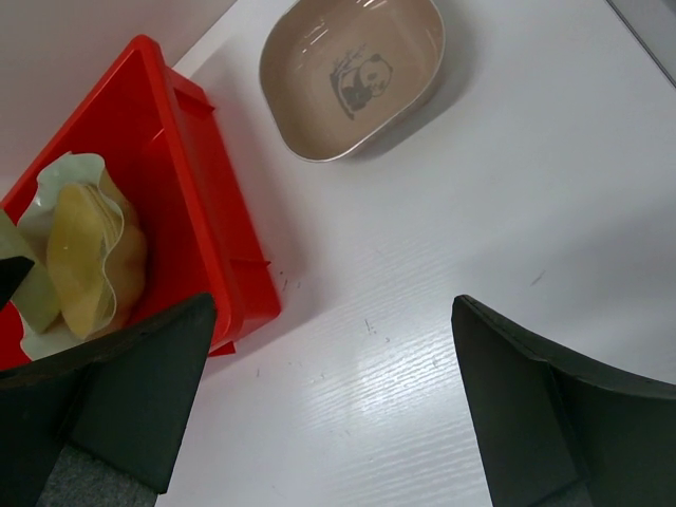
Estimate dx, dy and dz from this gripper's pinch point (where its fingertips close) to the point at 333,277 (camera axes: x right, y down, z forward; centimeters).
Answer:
(-0.5, 0.2, 18.0)

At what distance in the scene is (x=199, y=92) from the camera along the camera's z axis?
40.7 centimetres

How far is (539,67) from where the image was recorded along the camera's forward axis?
26.7cm

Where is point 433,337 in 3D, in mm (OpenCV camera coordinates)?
(59, 59, 284)

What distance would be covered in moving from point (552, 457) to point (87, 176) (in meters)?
0.473

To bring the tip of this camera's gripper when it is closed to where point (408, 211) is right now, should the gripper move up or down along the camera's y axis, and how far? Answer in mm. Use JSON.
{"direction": "up", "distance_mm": 47}

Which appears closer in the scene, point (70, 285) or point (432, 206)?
point (432, 206)

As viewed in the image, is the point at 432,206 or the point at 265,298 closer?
the point at 432,206

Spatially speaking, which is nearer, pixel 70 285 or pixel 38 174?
pixel 70 285

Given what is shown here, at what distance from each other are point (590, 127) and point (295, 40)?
0.790 ft

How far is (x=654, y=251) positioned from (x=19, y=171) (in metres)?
0.663

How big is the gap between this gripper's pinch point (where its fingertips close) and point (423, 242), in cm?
15.9

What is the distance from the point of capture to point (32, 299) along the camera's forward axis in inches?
16.45

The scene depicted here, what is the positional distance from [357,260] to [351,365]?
0.080m

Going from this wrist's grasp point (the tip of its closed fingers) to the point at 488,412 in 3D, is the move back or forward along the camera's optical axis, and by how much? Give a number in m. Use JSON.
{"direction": "back", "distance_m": 0.038}

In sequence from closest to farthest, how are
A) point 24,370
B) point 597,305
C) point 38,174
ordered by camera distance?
point 24,370, point 597,305, point 38,174

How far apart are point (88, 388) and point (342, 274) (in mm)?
252

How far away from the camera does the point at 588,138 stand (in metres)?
0.248

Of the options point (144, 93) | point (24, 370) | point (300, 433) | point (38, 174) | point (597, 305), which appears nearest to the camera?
point (24, 370)

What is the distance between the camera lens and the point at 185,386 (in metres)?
0.124

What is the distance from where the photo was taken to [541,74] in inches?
10.47

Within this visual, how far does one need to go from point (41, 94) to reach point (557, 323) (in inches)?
20.96

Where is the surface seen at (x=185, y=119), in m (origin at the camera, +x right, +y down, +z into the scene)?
(-0.142, -0.115, 0.363)

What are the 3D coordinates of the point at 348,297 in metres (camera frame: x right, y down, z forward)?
(0.001, 0.036, 0.321)

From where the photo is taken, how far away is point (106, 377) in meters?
0.083

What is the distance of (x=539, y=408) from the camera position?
0.082 m

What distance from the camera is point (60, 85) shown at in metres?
0.434
